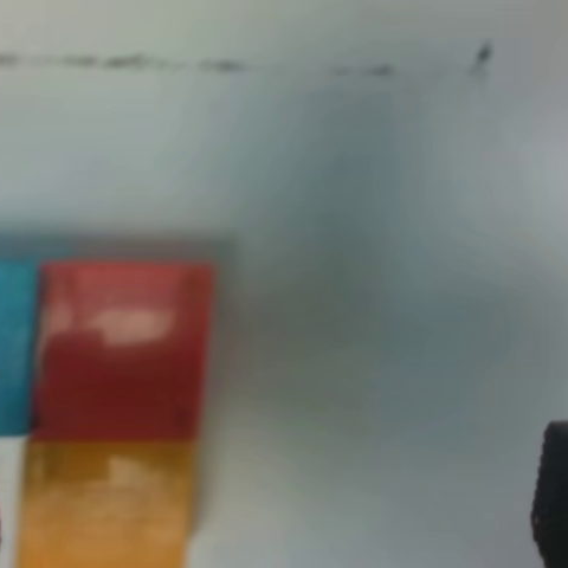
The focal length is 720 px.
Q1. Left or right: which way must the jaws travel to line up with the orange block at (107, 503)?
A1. That's left.

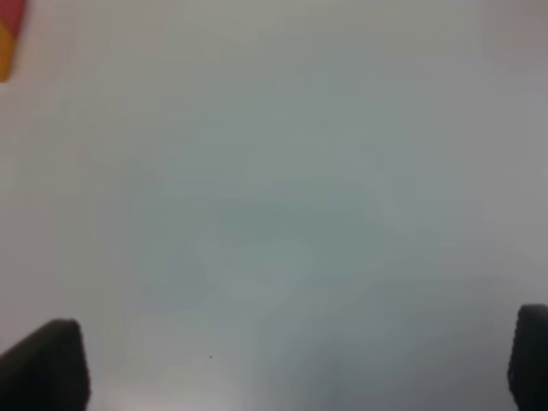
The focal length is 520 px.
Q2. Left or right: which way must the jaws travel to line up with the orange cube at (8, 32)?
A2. That's left.

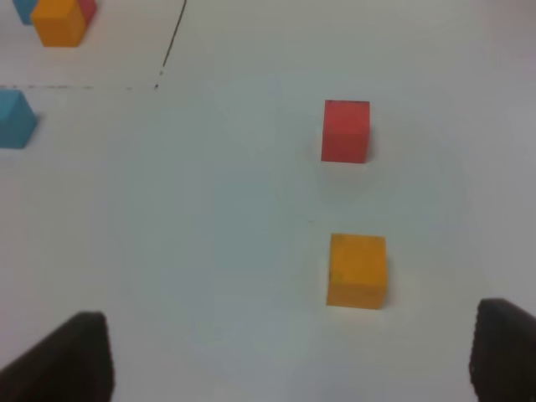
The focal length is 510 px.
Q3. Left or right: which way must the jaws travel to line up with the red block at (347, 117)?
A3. That's right.

